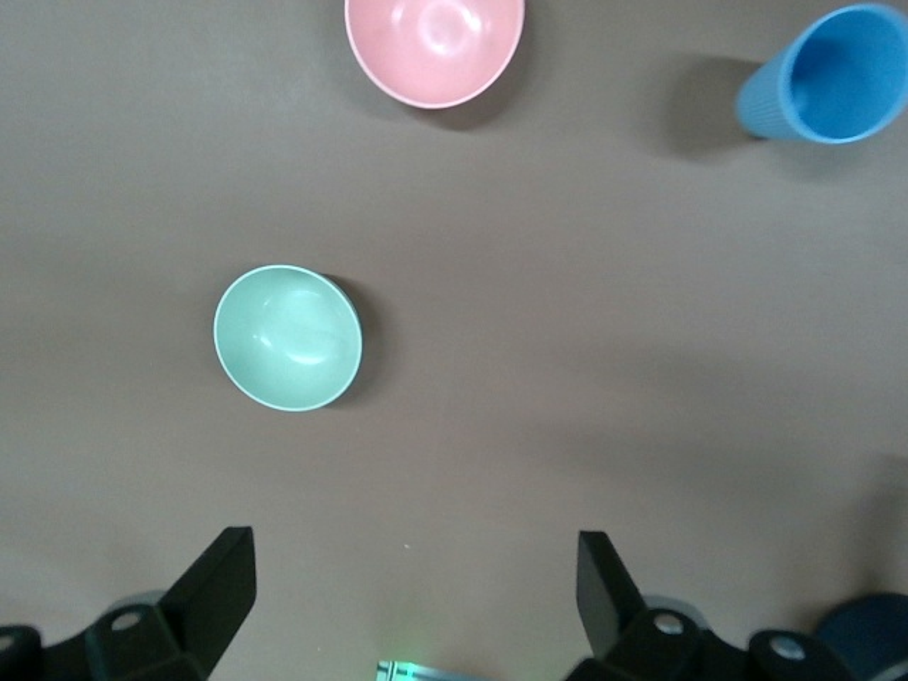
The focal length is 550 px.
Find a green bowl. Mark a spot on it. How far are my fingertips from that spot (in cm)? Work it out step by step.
Where the fingertips would meet: pixel (421, 542), depth ≈ 16.4 cm
Green bowl: pixel (288, 334), depth ≈ 54.5 cm
Forward = object depth − fingertip depth = 54.5 − 16.4 = 38.1 cm
Right of the fingertips ≈ -15.7 cm
Down from the fingertips ≈ -6.8 cm
Total distance = √(forward² + right² + down²) = √(38.1² + (-15.7)² + (-6.8)²) = 41.8 cm
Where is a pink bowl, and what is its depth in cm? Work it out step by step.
Location: (433, 53)
Edge pixels: (355, 54), (512, 54)
Span in the image = 512 − 355 = 157 px
Real span ≈ 12.4 cm
Depth = focal length × real span ÷ span in the image = 550 × 12.4 ÷ 157 = 43.4 cm
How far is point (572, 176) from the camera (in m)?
0.490
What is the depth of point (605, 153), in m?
0.483
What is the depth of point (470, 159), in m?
0.492
